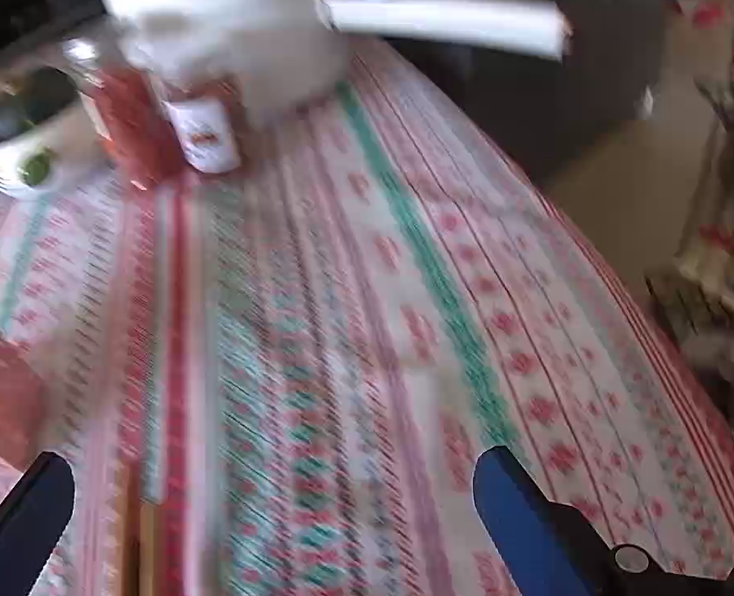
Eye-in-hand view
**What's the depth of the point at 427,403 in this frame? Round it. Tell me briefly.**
Roughly 24 centimetres.

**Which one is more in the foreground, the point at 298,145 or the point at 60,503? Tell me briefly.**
Going with the point at 60,503.

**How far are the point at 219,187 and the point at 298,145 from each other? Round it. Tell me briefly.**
Just about 8 centimetres.

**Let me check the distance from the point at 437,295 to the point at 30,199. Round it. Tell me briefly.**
About 40 centimetres, straight-line.

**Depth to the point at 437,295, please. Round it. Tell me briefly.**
Roughly 29 centimetres from the viewpoint.

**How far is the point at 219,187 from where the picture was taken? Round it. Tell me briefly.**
Roughly 38 centimetres from the viewpoint.

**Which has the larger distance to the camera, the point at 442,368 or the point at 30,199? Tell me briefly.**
The point at 30,199, by depth.

